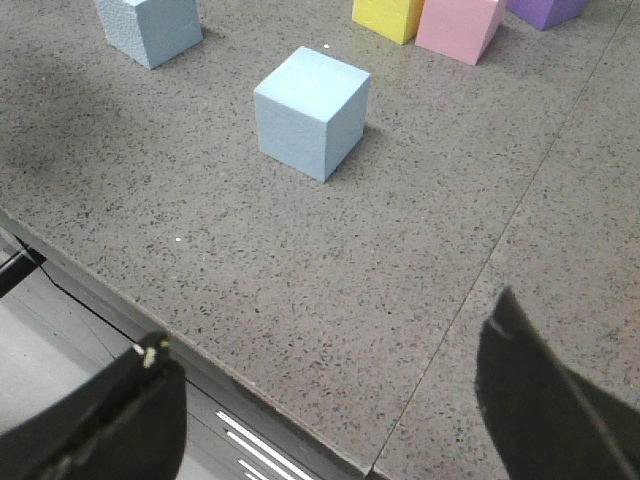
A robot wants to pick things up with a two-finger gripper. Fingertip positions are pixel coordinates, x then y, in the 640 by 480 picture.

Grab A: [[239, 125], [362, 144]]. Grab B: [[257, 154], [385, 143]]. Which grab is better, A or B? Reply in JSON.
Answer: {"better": "A", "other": "slips"}

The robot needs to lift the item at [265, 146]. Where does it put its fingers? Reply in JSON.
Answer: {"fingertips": [[251, 123], [371, 108]]}

